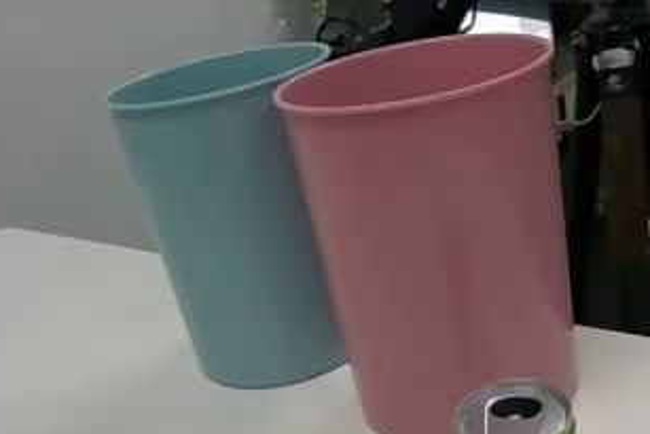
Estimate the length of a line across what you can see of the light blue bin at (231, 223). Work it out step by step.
True size ~ 26.0 cm
Edge pixels: (217, 58), (235, 386)
Size in the image = sqrt((235 - 217)**2 + (386 - 58)**2) = 328 px
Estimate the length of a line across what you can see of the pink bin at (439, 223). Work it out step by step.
True size ~ 14.3 cm
Edge pixels: (327, 274), (561, 208)
Size in the image = sqrt((561 - 327)**2 + (274 - 208)**2) = 243 px
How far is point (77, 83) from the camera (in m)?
1.725
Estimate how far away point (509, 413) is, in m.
0.366
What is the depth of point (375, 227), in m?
0.448
